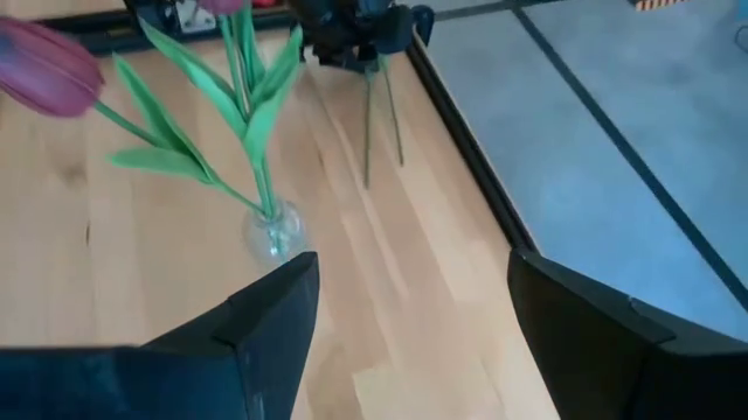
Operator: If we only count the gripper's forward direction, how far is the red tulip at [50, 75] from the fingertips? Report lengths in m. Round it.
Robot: 0.07
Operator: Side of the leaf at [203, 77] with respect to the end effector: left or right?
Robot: left
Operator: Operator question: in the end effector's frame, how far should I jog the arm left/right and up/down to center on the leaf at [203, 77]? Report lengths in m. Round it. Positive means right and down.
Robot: (-0.12, -0.05)
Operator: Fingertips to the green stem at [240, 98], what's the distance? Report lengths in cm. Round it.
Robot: 20
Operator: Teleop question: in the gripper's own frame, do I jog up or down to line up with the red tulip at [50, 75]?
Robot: up
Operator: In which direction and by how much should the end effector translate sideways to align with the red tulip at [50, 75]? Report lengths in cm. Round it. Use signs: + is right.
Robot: -14
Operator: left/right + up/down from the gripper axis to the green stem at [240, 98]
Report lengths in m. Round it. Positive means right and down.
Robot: (-0.10, -0.03)
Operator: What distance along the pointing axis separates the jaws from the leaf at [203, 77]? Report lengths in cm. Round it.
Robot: 16
